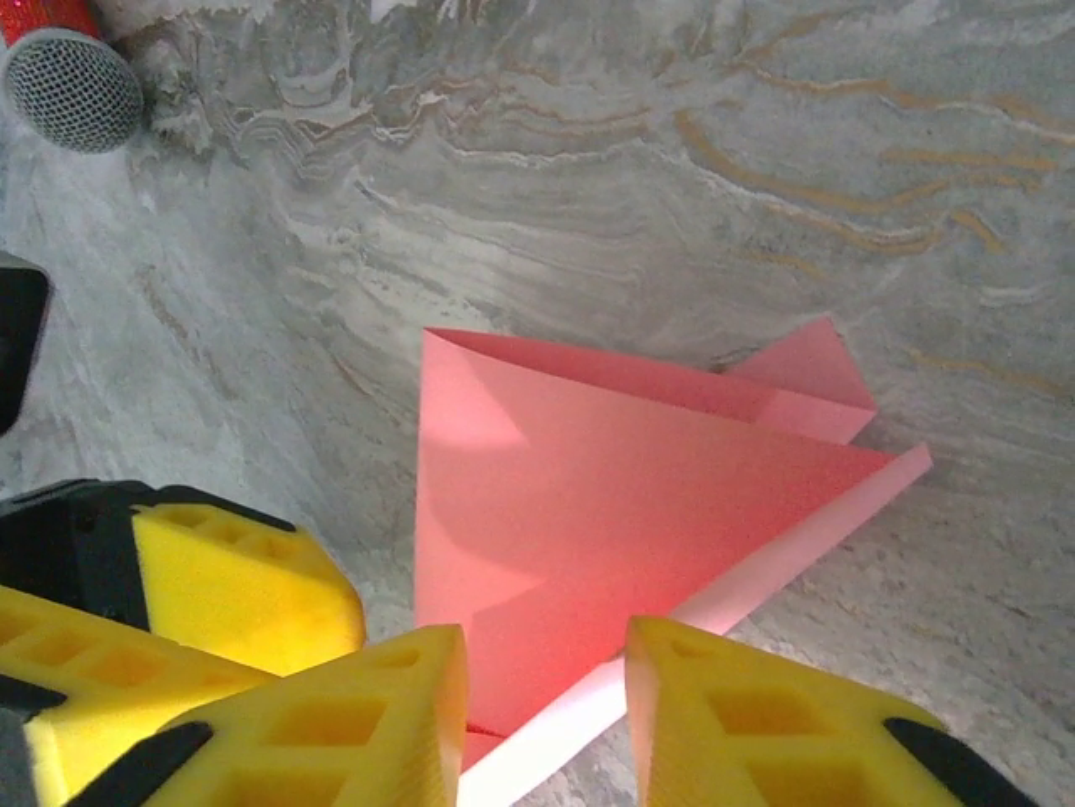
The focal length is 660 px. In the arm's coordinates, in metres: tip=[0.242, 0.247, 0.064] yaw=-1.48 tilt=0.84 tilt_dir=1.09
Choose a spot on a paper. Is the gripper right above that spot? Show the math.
Paper: at (624, 505)
Spot straight below the gripper: (669, 596)
Gap right in the picture ≈ -0.006 m
Gap up in the picture ≈ 0.017 m
Picture right, in the arm's axes = (cos(yaw), sin(yaw)) = (cos(-1.48), sin(-1.48)) = (0.091, -0.996)
Picture up, in the arm's axes = (-sin(yaw), cos(yaw)) = (0.996, 0.091)
Move = gap right × picture right + gap up × picture up = -0.006 × (0.091, -0.996) + 0.017 × (0.996, 0.091) = (0.016, 0.008) m
Goal = tip + move = (0.242, 0.247) + (0.016, 0.008) = (0.258, 0.255) m
Distance to move = √(0.016² + 0.008²) = 0.018 m
Lined up (within 0.02 m)? 0.018 < 0.02, so yes
